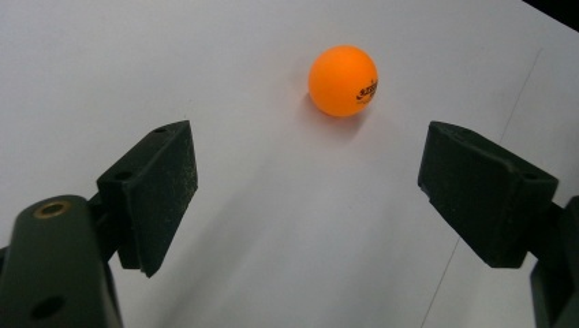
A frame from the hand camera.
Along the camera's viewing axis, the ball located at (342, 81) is 15.6 centimeters out.
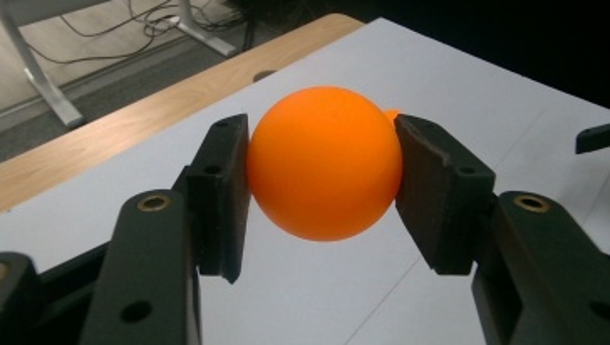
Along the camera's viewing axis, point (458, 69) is 53.8 centimeters out.
